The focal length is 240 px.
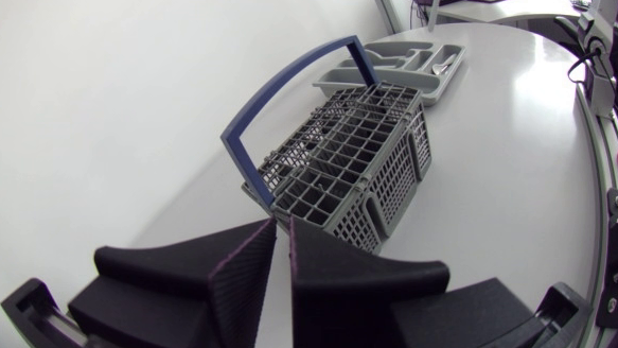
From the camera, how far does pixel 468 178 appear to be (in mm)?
281

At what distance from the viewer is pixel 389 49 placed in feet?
2.147

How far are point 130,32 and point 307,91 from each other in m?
0.601

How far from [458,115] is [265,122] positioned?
0.554 m

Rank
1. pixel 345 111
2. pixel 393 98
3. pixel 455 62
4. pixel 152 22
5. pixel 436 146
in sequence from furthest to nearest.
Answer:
pixel 152 22 > pixel 455 62 > pixel 436 146 > pixel 345 111 > pixel 393 98

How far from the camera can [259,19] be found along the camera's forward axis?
0.707 metres

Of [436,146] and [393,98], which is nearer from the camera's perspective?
[393,98]

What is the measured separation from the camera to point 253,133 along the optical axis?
71.6 centimetres

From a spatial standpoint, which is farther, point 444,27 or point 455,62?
point 444,27

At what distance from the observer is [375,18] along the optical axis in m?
1.133

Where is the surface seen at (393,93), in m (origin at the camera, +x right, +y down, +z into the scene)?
(0.111, -0.102, 0.286)

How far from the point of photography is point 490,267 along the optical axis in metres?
0.191

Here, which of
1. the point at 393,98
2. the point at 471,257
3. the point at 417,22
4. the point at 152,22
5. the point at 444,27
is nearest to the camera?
the point at 471,257

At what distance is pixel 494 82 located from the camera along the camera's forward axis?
1.232 feet

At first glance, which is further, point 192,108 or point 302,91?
point 302,91

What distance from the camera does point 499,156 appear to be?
0.893 feet

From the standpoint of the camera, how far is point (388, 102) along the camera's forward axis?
0.280 m

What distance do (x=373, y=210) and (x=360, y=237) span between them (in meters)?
0.031

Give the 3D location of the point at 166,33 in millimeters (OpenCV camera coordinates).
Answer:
(-413, -406, 522)

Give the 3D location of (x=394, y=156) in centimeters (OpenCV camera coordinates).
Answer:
(9.4, -1.8, 25.0)

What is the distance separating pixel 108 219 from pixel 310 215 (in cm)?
67.4

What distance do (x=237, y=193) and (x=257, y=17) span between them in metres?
0.619

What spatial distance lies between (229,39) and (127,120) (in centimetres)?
40.8
